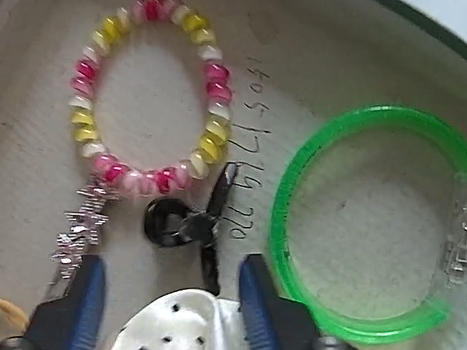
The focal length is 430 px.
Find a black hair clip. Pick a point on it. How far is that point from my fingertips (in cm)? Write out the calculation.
Where the fingertips would meet: at (173, 279), depth ≈ 12.9 cm
Black hair clip: at (171, 224), depth ≈ 13.8 cm
Forward = object depth - fingertip depth = 13.8 - 12.9 = 0.9 cm
Right of the fingertips ≈ -0.1 cm
Down from the fingertips ≈ -1.6 cm
Total distance = √(forward² + right² + down²) = √(0.9² + (-0.1)² + (-1.6)²) = 1.8 cm
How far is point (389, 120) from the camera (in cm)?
12.1
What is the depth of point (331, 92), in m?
0.135
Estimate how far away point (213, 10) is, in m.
0.150
